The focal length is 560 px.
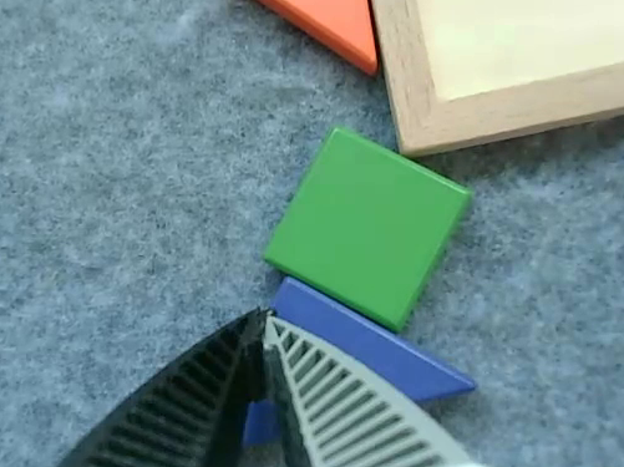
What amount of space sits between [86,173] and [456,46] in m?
0.096

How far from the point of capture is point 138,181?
0.466 ft

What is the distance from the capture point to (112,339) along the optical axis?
0.457 feet

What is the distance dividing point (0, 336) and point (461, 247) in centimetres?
11.7

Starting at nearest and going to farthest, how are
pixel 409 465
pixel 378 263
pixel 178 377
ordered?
pixel 409 465 < pixel 178 377 < pixel 378 263

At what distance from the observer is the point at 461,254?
0.435 feet

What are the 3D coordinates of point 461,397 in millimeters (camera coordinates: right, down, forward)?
(34, 38, 130)

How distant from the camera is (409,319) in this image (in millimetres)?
132

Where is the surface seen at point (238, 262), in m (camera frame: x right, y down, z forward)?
(-0.018, 0.007, 0.138)

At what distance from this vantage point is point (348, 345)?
12.3 centimetres

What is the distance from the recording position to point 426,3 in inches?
5.38

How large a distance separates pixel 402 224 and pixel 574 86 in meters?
0.048

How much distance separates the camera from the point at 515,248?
0.131 metres

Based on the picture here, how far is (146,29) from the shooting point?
145 millimetres

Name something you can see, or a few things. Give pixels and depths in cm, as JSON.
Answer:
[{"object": "green square", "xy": [368, 226], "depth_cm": 12.6}]

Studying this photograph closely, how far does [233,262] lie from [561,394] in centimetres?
8.1

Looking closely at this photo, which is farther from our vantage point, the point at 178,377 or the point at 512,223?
the point at 512,223

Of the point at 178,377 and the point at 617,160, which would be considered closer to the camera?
the point at 178,377
